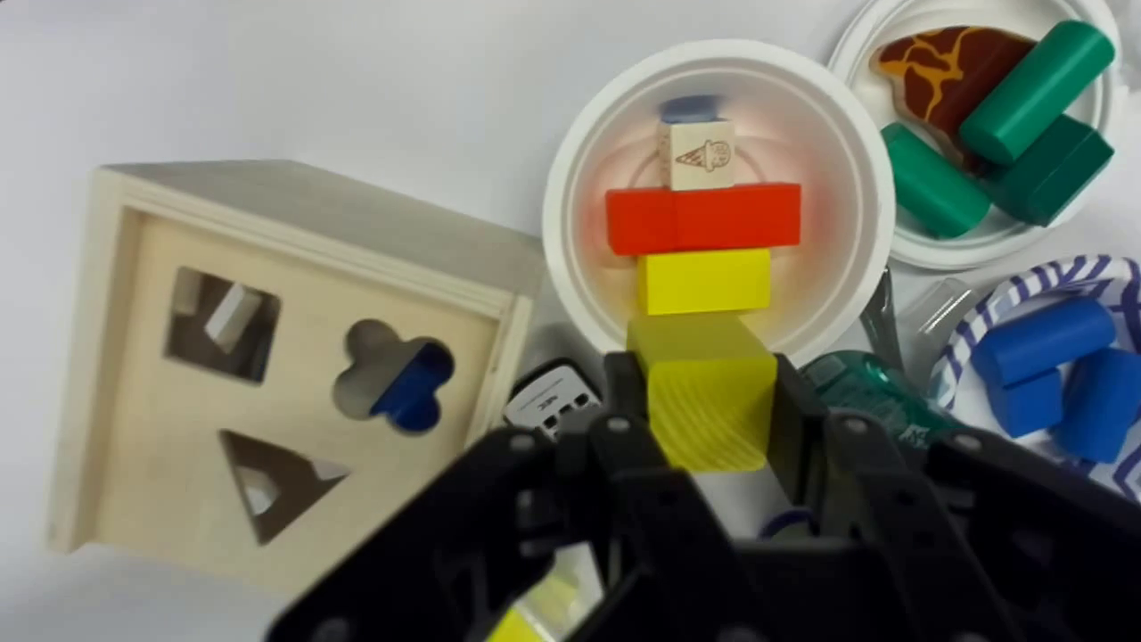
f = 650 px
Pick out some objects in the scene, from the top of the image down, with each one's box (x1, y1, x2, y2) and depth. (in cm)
- green block: [959, 21, 1115, 165]; 29.5 cm
- white bowl: [543, 40, 896, 365]; 29.4 cm
- blue block: [661, 95, 719, 124]; 31.1 cm
- green block: [982, 116, 1114, 226]; 30.6 cm
- wooden ice cream block: [658, 120, 736, 191]; 29.7 cm
- green block: [882, 123, 991, 238]; 31.8 cm
- wooden shape sorter box: [49, 161, 543, 593]; 23.0 cm
- red block: [606, 184, 801, 256]; 30.4 cm
- blue striped paper bowl: [929, 255, 1141, 500]; 32.5 cm
- blue block: [973, 298, 1116, 388]; 32.9 cm
- blue block: [370, 343, 455, 433]; 23.3 cm
- blue block: [1053, 349, 1141, 463]; 33.9 cm
- green plastic bottle: [800, 350, 968, 449]; 29.8 cm
- white remote control: [504, 358, 602, 437]; 34.2 cm
- blue block: [988, 368, 1063, 438]; 34.6 cm

